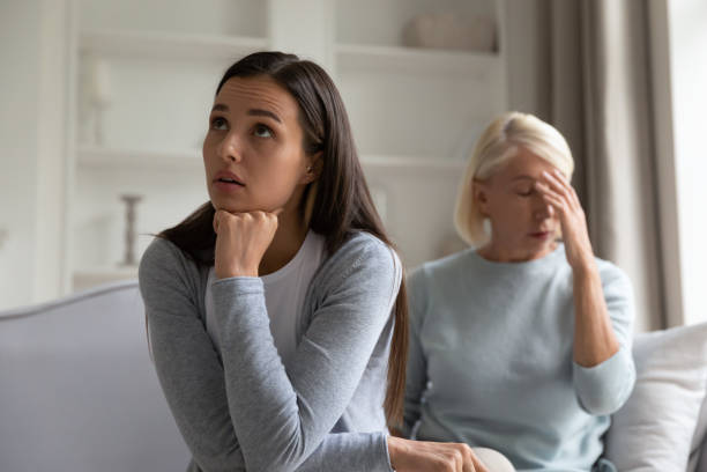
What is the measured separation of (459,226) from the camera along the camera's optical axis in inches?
65.5

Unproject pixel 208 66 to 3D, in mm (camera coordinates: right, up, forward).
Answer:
(-614, 717, 3088)

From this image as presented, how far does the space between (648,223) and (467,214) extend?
874 millimetres

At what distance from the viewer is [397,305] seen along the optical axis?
122 cm

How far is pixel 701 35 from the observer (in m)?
2.16

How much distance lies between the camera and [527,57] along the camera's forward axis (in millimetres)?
3080

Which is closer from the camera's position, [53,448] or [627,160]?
[53,448]

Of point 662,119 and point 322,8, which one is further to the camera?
point 322,8

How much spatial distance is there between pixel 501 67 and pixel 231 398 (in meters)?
2.43

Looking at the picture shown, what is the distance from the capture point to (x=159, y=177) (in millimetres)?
3041

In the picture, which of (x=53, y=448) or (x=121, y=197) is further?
(x=121, y=197)

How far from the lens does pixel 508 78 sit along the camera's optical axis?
9.94 ft

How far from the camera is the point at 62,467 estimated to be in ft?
4.38

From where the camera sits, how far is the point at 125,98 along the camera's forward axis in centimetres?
302

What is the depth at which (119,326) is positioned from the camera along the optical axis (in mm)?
1436

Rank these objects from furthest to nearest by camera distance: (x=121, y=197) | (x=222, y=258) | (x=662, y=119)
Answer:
(x=121, y=197) > (x=662, y=119) > (x=222, y=258)

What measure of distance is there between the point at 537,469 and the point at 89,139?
7.48 feet

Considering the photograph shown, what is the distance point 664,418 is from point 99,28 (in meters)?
2.61

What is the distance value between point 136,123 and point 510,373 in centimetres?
214

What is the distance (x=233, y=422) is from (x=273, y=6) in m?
2.35

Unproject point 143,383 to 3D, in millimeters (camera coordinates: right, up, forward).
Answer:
(-405, -284, 1408)

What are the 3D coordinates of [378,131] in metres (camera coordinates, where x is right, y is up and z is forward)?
(0.11, 0.46, 3.22)

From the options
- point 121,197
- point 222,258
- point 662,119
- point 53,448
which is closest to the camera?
point 222,258
